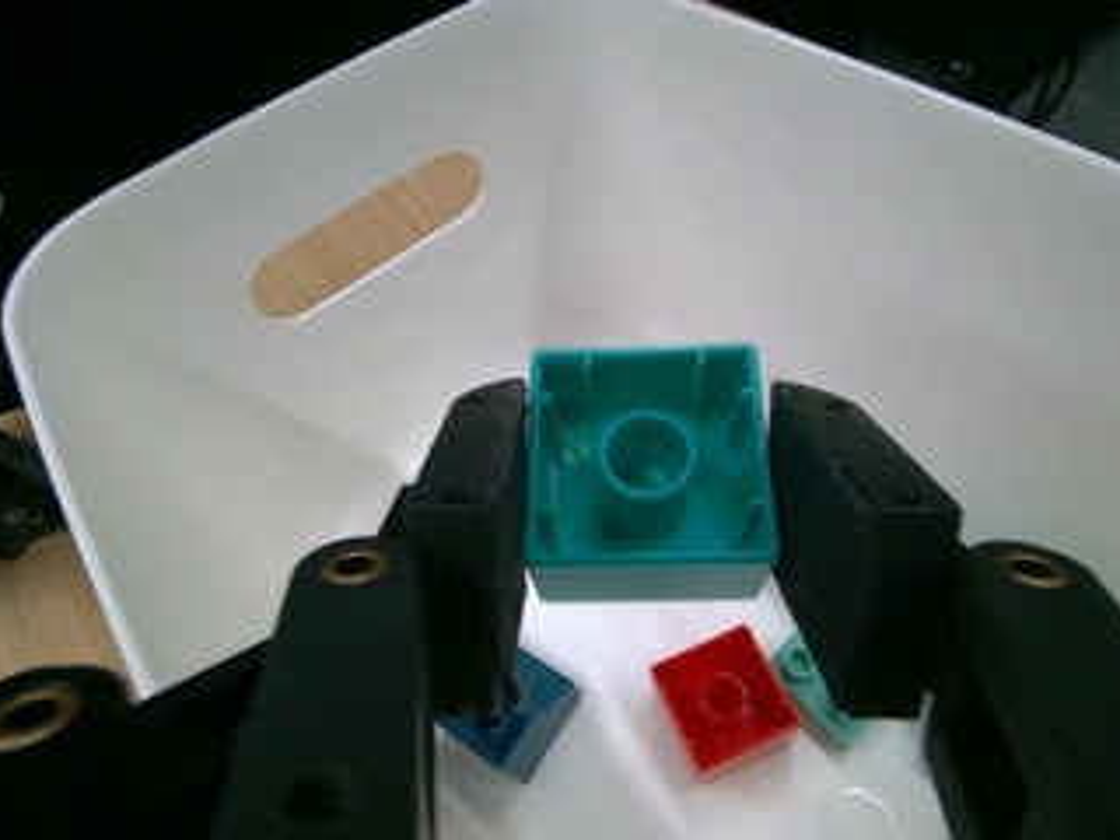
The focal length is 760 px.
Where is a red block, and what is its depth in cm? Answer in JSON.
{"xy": [722, 694], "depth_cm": 21.6}
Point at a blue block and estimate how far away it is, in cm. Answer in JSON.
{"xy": [526, 719], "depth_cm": 21.6}
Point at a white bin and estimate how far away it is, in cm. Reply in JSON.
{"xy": [936, 285], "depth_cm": 19.0}
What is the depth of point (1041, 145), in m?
0.149
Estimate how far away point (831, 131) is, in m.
0.187
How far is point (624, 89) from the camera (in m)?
0.234
